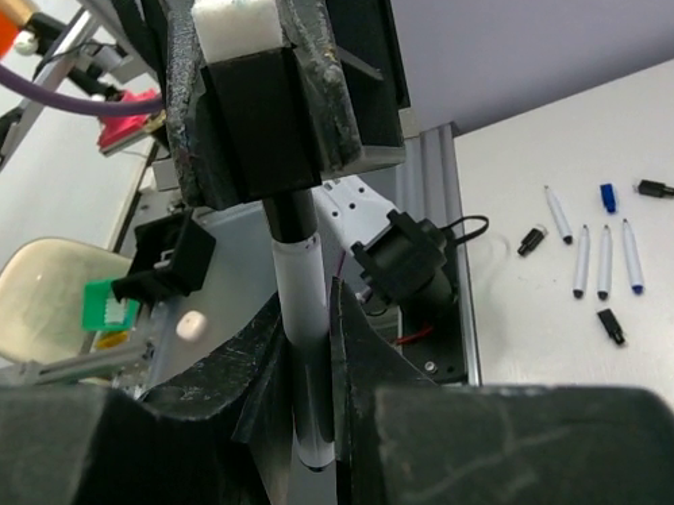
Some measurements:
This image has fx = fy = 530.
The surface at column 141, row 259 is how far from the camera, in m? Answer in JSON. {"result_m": 0.930}
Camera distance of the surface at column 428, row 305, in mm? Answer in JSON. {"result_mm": 571}
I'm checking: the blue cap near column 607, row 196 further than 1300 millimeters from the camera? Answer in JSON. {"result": false}
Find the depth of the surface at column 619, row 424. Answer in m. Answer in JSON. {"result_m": 0.034}
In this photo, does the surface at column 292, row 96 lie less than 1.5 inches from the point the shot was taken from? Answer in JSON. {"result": false}
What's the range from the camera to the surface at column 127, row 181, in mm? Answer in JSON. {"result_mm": 3001}
